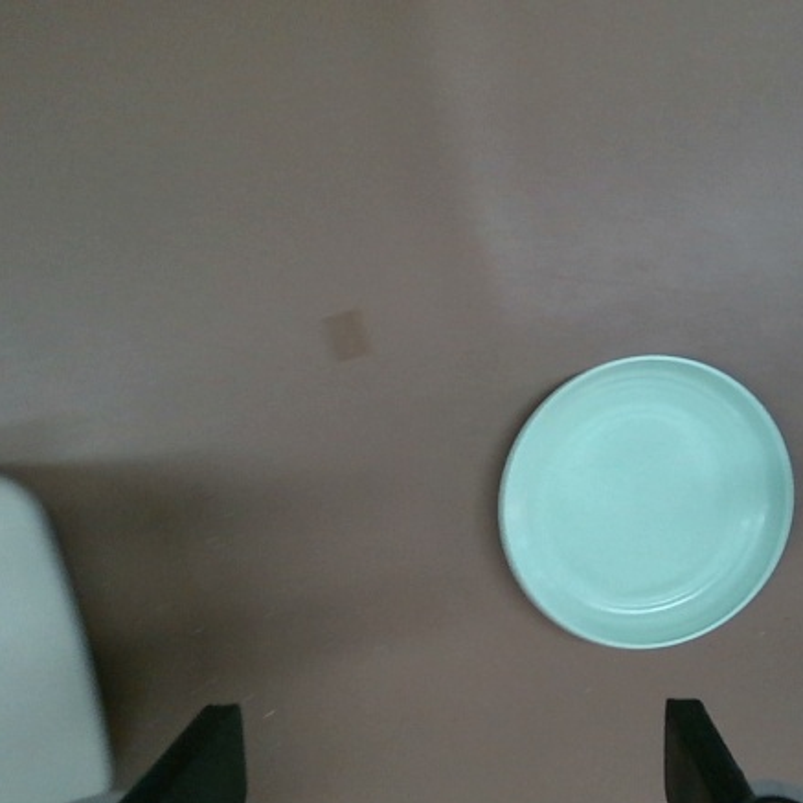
Is the pale green plate at column 647, row 495's width under 490 millimeters? Answer: Yes.
Looking at this photo, what's the depth of the pale green plate at column 647, row 495 in mm? Tell me briefly. Answer: Its depth is about 494 millimeters.
